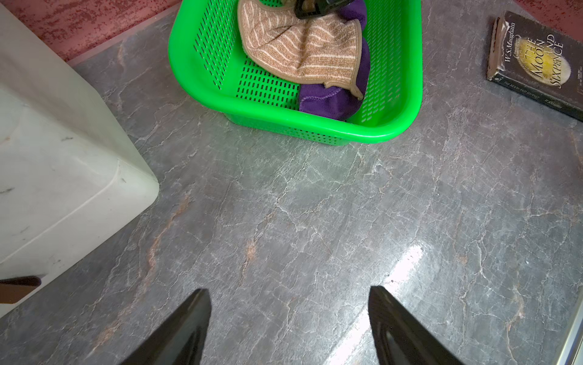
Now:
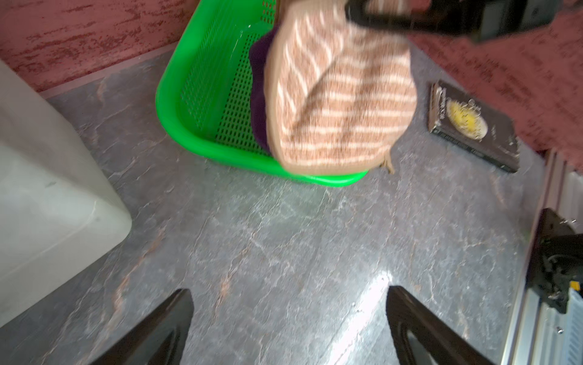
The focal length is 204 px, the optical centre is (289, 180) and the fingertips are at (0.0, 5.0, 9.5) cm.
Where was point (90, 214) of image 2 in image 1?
[114, 173]
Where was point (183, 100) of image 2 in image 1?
[198, 53]
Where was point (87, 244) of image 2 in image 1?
[117, 204]
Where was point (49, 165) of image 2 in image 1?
[66, 121]
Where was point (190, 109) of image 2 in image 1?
[207, 66]
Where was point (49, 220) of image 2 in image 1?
[73, 176]
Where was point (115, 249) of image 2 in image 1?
[146, 211]
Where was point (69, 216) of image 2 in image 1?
[94, 174]
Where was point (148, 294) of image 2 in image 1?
[178, 254]
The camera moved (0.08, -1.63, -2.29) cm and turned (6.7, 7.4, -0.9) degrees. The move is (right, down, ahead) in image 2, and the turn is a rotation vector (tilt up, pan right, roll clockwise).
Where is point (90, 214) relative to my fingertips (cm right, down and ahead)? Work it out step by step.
Match in image 1: (114, 173)
Lens distortion: small
With the camera's turn undone = (114, 173) rotated by (-6.7, -7.4, 0.9) degrees = (62, 194)
Shift in x = 62 - 90 = -28 px
Pixels from centre = 62 - 289 = -227 px
Depth = (focal length * move right - pixels from centre * move ahead) / shift = (204 * 0.08 - (-227) * (-2.29)) / (-28) = (16.32 - 519.83) / (-28) = -503.51 / (-28) = 18.0 cm
Right of the camera ~ -17.7 cm
Down from the camera ~ 2.8 cm
From the fingertips = (right, down, depth) - fingertips = (-17.7, 2.8, 18.0) - (0.0, 5.0, 9.5) = (-17.7, -2.2, 8.5) cm
If I closed now, would that point be between the fingertips? no
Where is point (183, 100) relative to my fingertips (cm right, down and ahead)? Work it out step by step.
Match in image 1: (198, 53)
Lens distortion: small, but non-square pixels can throw off triangulation
Depth ~ 25.0 cm
Right of the camera ~ -13.0 cm
Down from the camera ~ -9.2 cm
From the fingertips = (right, down, depth) - fingertips = (-13.0, -9.2, 25.0) - (0.0, 5.0, 9.5) = (-13.0, -14.2, 15.5) cm
If I closed now, would that point be between the fingertips? no
